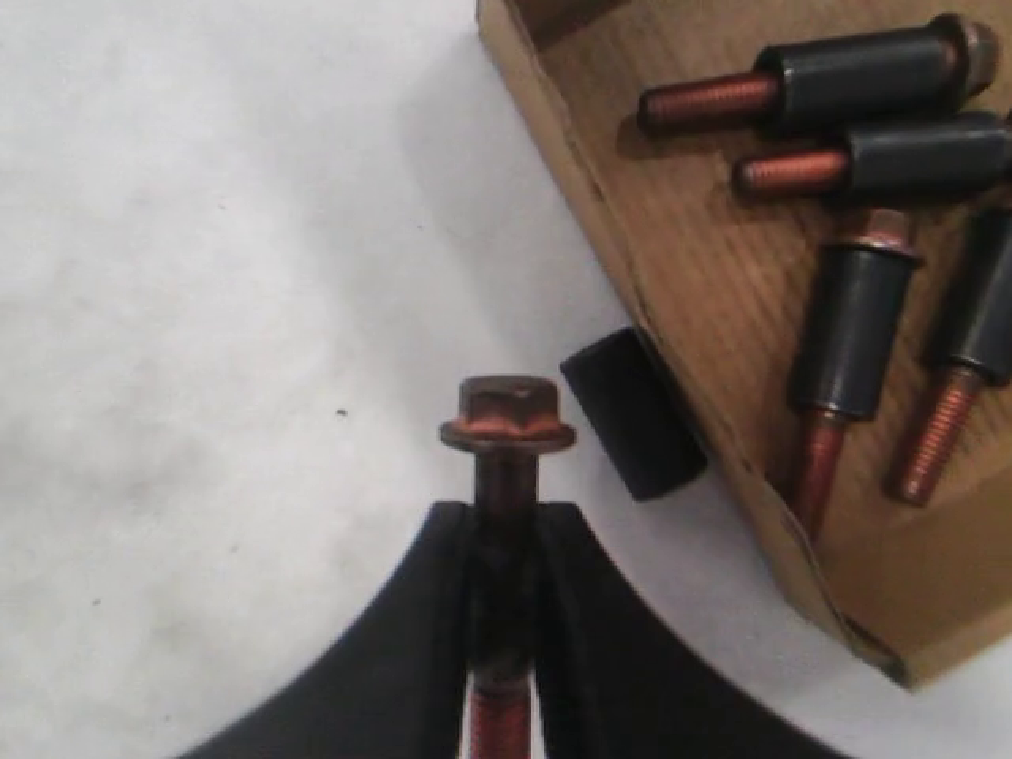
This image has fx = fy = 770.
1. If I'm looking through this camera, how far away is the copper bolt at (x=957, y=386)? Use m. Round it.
approximately 0.16 m
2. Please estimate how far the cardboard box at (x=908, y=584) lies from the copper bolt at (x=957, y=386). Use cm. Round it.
approximately 4 cm
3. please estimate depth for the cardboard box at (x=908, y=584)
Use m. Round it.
approximately 0.15 m
